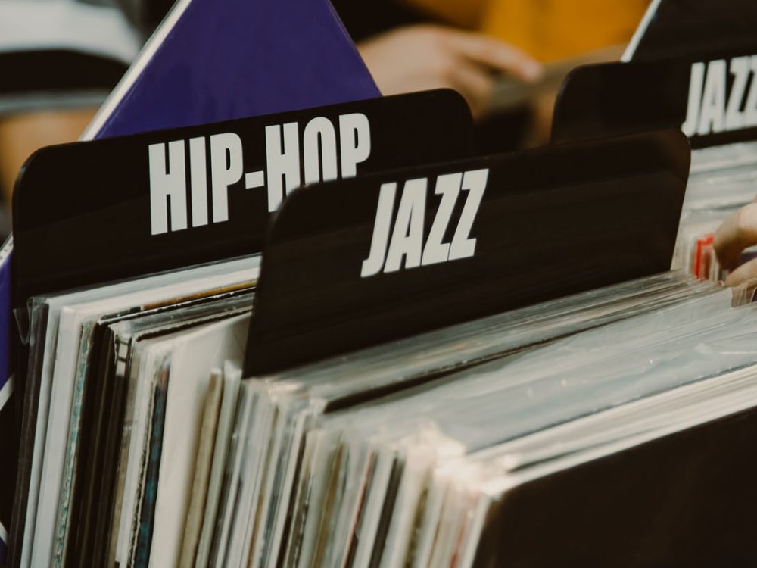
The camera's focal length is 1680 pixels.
In the real world, the longest dimension of the black divider card near 207,184 is about 30 centimeters.
